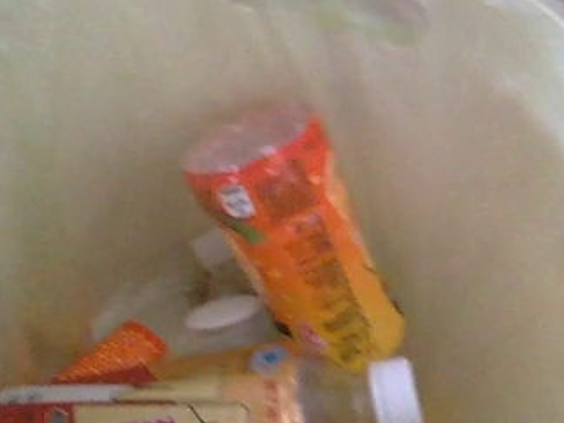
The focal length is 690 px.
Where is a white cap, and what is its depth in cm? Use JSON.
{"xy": [399, 415], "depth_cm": 27.6}
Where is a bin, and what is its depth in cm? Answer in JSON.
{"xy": [4, 100], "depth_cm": 23.1}
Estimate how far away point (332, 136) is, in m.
0.33
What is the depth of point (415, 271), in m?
0.35
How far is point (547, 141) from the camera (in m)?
0.27
